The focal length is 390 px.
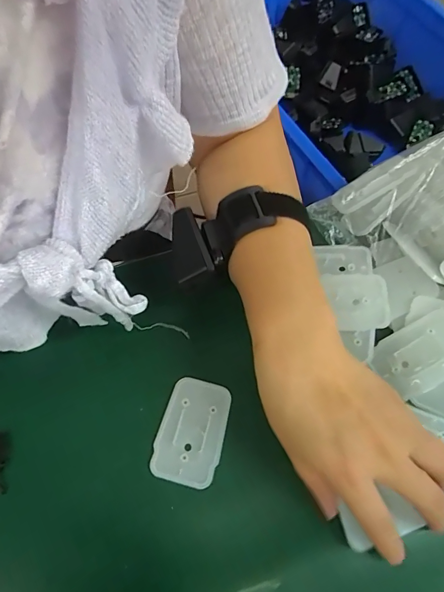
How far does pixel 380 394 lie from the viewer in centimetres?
22.1

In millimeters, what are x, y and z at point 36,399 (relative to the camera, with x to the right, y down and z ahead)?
(-141, 79, 296)

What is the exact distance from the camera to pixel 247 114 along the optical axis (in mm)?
266

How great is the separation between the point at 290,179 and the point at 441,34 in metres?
0.589

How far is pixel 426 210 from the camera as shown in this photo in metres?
0.301

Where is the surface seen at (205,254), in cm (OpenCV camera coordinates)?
(-1.1, -2.8, 26.9)

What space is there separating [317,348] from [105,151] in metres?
0.150

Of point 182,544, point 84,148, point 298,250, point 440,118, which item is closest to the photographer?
point 84,148

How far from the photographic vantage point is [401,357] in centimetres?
28.5

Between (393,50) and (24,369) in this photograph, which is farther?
(393,50)

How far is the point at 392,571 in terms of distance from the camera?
0.256 metres

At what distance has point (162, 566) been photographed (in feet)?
0.886

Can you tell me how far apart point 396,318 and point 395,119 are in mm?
519

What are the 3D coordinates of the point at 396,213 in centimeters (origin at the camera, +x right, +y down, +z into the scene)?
(14.0, -6.6, 31.2)

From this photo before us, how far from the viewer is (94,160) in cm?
17.3

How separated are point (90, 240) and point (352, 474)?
0.184 meters

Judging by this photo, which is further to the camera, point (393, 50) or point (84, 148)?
point (393, 50)

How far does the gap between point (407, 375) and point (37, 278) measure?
254 mm

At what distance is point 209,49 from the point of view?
0.725 ft

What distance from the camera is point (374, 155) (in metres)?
0.661

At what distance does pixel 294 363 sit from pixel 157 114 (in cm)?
14.9

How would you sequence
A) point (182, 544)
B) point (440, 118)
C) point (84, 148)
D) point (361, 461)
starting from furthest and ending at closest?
1. point (440, 118)
2. point (182, 544)
3. point (361, 461)
4. point (84, 148)

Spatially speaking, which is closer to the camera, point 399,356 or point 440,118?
point 399,356
